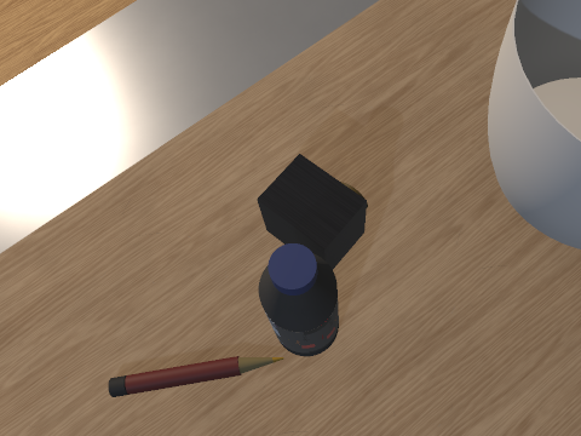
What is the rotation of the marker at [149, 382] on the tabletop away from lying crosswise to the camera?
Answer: around 9 degrees
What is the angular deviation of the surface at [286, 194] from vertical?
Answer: around 90 degrees
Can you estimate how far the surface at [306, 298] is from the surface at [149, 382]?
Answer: around 7.0in
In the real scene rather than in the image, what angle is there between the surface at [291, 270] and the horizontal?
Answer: around 0 degrees
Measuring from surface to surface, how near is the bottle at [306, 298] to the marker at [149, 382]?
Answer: around 0.3in
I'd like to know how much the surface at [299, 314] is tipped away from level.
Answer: around 64 degrees
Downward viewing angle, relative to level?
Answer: around 66 degrees
